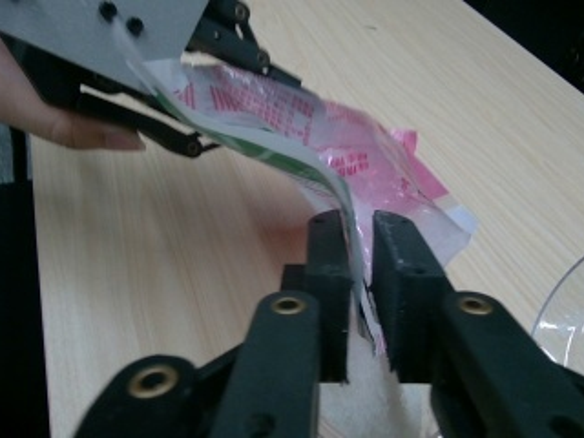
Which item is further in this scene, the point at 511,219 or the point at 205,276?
the point at 511,219

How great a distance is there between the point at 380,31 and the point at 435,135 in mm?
203

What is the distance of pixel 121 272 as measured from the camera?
250 millimetres

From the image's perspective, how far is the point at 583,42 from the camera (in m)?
1.513

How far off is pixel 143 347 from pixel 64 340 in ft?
0.135

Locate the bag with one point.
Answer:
(347,148)

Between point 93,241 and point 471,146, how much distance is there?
331mm

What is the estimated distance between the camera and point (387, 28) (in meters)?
0.508

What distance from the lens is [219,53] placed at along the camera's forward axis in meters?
0.191

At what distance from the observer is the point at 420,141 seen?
36.7 centimetres

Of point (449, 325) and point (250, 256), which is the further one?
point (250, 256)

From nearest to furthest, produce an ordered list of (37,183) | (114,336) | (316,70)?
1. (114,336)
2. (37,183)
3. (316,70)

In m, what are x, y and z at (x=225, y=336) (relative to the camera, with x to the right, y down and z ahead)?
(-0.038, 0.068, 0.231)

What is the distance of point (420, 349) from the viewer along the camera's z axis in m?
0.077

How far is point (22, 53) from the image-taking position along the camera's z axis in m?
0.159

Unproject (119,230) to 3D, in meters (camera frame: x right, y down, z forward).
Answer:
(-0.112, 0.008, 0.269)

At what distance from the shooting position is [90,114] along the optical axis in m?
0.176

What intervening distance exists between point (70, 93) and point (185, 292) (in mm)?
125
